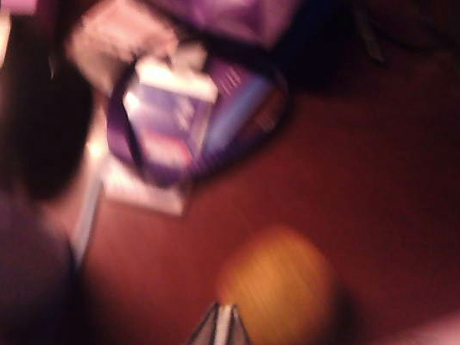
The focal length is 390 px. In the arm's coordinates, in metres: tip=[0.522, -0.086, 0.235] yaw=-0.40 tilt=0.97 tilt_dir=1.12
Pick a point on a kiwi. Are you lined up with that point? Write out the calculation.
Kiwi: pixel (276, 290)
Going straight down, the gripper lands at: (224, 335)
Error right in the image ≈ 0.029 m
Error up in the image ≈ 0.022 m
Image right, in the arm's axes = (cos(yaw), sin(yaw)) = (cos(-0.40), sin(-0.40)) = (0.921, -0.389)
Image up, in the arm's axes = (-sin(yaw), cos(yaw)) = (0.389, 0.921)
Move = error right · image right + error up · image up = 0.029 · (0.921, -0.389) + 0.022 · (0.389, 0.921) = (0.035, 0.009) m
New position = tip + move = (0.522, -0.086) + (0.035, 0.009) = (0.557, -0.077) m
Distance to move = √(0.035² + 0.009²) = 0.036 m
Lined up (within 0.02 m)? 0.036 ≥ 0.02, so no
